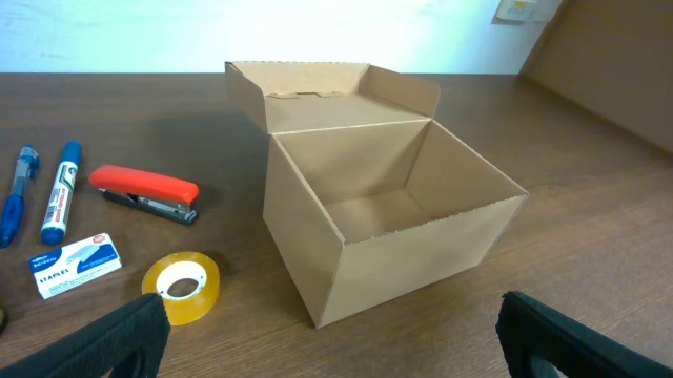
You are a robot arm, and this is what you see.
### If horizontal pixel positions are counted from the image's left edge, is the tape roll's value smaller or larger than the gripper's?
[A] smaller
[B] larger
[A]

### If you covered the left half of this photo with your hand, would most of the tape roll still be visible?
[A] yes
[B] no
[B]

